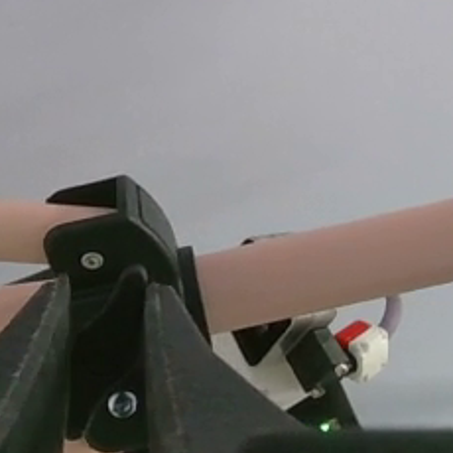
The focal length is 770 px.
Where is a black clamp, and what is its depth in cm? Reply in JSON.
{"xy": [121, 251], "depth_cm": 15.6}
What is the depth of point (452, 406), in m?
0.772
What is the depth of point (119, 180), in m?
0.168
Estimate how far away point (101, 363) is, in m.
0.149
